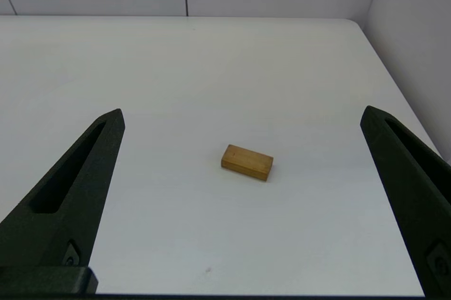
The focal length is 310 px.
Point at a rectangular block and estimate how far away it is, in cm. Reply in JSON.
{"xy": [246, 161], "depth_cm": 35.5}
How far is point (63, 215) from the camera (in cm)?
7.3
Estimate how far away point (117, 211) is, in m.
0.33
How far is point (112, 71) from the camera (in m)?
0.53
